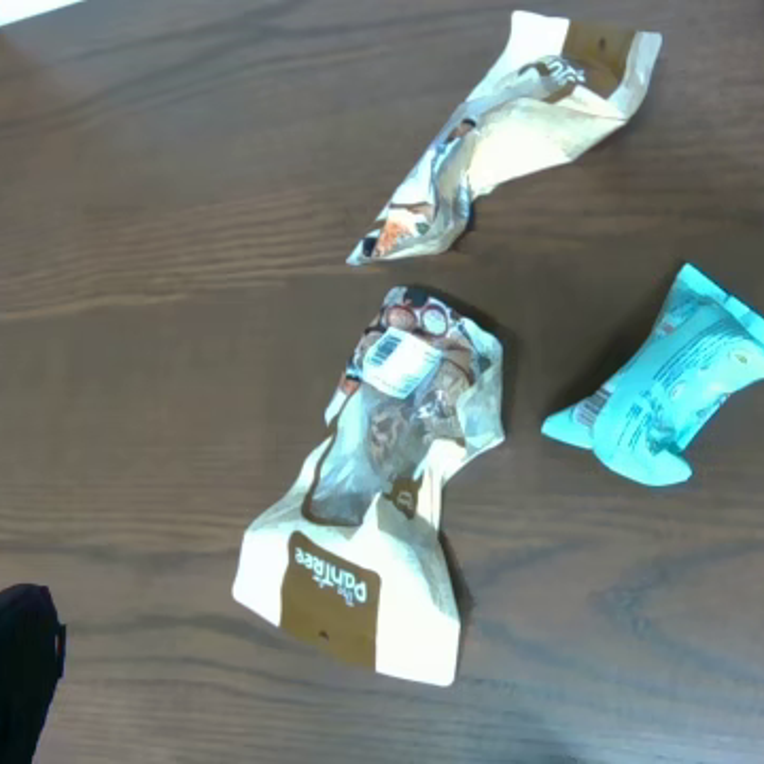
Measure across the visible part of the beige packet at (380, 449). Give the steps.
True span ≈ 22.3 cm
Opposite edges: (338, 656), (413, 288)
Apparent span = √((413 - 338)² + (656 - 288)²) = 376 px
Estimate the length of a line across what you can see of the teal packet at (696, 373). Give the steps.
True span ≈ 11.5 cm
Opposite edges: (612, 468), (753, 310)
Apparent span = √((753 - 612)² + (468 - 310)²) = 212 px
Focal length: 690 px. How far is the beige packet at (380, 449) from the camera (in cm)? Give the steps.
Distance from the camera = focal length · true span / apparent span = 690 · 22.3 / 376 = 40.9 cm
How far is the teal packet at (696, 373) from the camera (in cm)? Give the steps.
Distance from the camera = focal length · true span / apparent span = 690 · 11.5 / 212 = 37.4 cm
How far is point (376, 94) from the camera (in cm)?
52.6
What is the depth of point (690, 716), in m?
0.34
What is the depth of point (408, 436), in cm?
39.2
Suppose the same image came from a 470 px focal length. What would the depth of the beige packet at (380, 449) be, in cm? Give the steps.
Distance from the camera = focal length · true span / apparent span = 470 · 22.3 / 376 = 27.9 cm
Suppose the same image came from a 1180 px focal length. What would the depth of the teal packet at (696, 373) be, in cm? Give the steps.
Distance from the camera = focal length · true span / apparent span = 1180 · 11.5 / 212 = 64.0 cm
